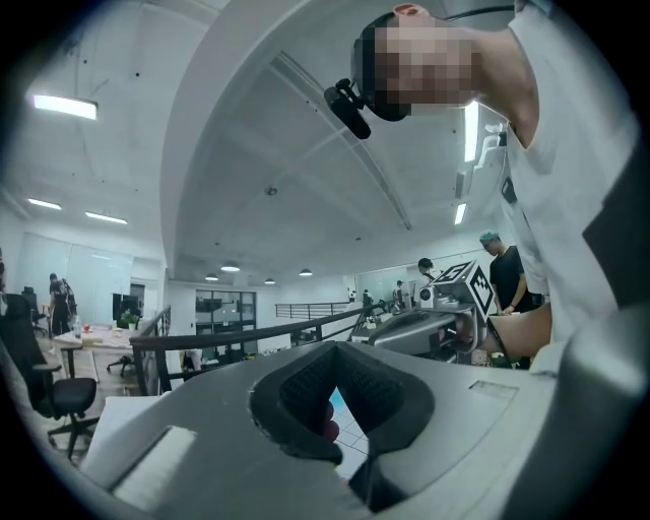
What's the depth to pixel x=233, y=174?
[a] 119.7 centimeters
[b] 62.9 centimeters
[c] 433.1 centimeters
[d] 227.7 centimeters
d
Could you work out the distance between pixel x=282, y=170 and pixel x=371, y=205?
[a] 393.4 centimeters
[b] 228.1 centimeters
b
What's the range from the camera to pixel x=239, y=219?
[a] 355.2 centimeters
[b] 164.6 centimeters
a
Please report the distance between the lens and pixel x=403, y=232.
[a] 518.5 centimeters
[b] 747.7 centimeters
a
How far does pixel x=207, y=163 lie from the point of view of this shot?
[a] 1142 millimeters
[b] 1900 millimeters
b
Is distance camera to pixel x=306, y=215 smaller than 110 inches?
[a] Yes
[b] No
b
